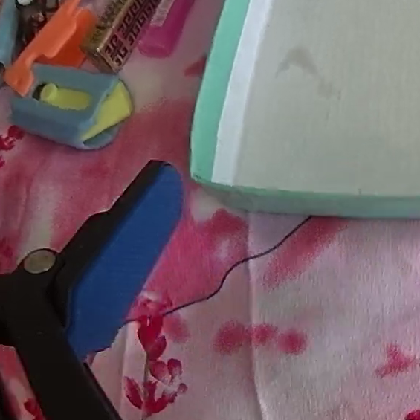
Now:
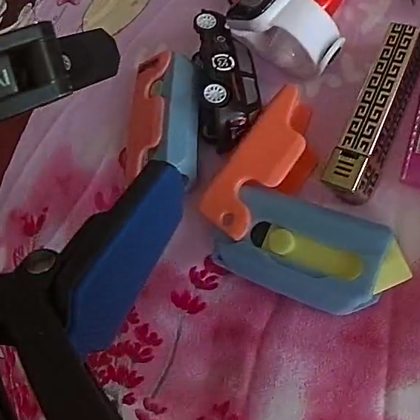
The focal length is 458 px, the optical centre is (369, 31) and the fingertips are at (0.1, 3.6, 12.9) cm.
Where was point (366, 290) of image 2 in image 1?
[90, 116]
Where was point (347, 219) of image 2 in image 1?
[92, 74]
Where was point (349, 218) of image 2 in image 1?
[94, 74]
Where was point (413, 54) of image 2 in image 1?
out of view
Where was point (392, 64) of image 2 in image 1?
out of view
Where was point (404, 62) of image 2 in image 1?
out of view
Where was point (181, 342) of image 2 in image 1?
out of view
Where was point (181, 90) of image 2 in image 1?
[8, 7]
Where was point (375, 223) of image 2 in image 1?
[110, 74]
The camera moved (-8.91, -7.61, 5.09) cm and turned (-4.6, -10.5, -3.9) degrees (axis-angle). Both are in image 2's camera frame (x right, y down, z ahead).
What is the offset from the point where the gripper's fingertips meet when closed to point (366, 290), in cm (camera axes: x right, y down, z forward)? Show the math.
Match in image 1: (90, 116)
Lens distortion: too large to triangulate
Depth ~ 14.2 cm
Right of the camera ~ -0.1 cm
Down from the camera ~ 9.1 cm
Offset = (right, down, depth) - fingertips = (-0.1, 9.1, 14.2) - (0.1, 3.6, 12.9) = (-0.2, 5.5, 1.3) cm
If I closed now, would that point be between the fingertips? no
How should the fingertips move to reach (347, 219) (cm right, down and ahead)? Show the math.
Match in image 1: (92, 74)
Lens distortion: significant, but it mostly cancels in the depth
Corrected for the turn = (92, 74) rotated by (4.6, 10.5, 3.9) degrees = (196, 20)
Parallax in y = 20 - 219 = -199 px
Pixels from centre = 20 - 31 = -11 px
Depth = (focal length * move down - pixels from centre * move ahead) / parallax = (458 * (-7.61) - (-11) * 5.09) / (-199) = (-3485.38 - (-55.99)) / (-199) = -3429.39 / (-199) = 17.2 cm
Right of the camera ~ -0.9 cm
Down from the camera ~ 7.5 cm
Offset = (right, down, depth) - fingertips = (-0.9, 7.5, 17.2) - (0.1, 3.6, 12.9) = (-1.0, 3.9, 4.3) cm
If I closed now, would that point be between the fingertips? no
